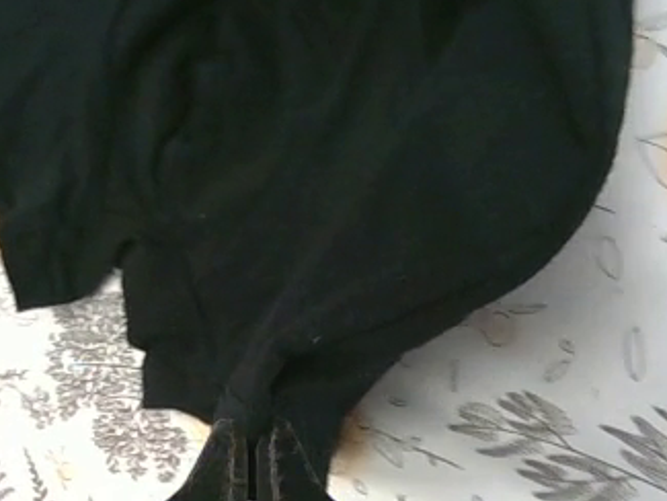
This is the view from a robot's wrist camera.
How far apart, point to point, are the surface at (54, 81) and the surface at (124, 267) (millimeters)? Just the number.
85
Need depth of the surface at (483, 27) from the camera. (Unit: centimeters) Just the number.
20.0
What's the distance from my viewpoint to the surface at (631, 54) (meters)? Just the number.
0.193
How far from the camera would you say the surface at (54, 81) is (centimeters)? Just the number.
31.0
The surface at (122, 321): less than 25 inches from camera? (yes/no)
yes
